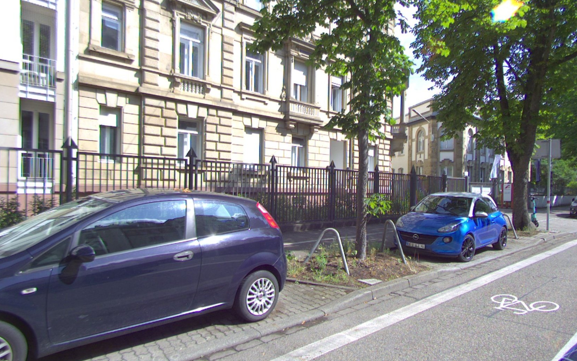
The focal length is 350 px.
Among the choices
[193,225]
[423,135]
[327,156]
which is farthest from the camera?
[423,135]

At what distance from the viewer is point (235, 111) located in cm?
1618

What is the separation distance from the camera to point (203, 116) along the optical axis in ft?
49.2

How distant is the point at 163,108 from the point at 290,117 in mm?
6389

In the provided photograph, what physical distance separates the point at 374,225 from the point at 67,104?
11391 millimetres

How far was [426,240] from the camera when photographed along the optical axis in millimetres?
7622

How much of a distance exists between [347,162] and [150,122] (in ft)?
39.0

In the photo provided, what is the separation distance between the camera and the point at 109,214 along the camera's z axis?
3159 millimetres

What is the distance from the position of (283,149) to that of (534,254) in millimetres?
11953

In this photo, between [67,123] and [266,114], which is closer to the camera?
[67,123]

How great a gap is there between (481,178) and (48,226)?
36875 millimetres

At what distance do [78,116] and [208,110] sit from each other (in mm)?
4859

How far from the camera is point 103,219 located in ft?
10.5

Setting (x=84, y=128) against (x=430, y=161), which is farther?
(x=430, y=161)

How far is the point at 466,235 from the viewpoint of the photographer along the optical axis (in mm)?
7416

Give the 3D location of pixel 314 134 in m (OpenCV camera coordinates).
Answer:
(1.43, -2.44, 19.37)

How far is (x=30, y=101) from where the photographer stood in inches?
467

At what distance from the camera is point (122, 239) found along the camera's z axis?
4290mm

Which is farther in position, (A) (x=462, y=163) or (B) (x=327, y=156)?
(A) (x=462, y=163)

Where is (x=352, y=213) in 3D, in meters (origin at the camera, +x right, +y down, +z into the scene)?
(2.44, 1.19, 13.03)

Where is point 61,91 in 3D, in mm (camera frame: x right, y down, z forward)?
(-7650, -2871, 11864)

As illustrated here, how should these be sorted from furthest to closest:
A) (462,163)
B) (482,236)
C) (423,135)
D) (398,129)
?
(423,135) → (462,163) → (398,129) → (482,236)

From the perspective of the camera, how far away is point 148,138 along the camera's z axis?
13.5 metres
